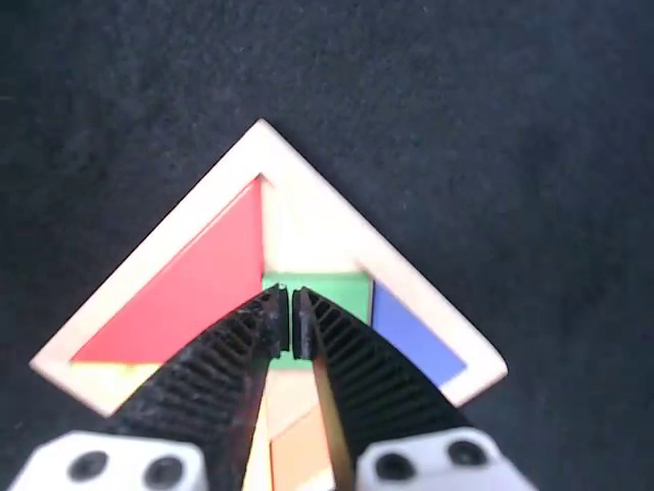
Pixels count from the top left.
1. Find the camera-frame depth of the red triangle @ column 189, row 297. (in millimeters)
The depth is 161 mm.
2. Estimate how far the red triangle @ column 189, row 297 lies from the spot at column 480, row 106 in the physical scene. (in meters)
My estimate is 0.113 m.
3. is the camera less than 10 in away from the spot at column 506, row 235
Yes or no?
yes
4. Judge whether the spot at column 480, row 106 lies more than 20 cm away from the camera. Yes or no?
no
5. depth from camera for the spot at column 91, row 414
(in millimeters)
Depth: 184 mm.
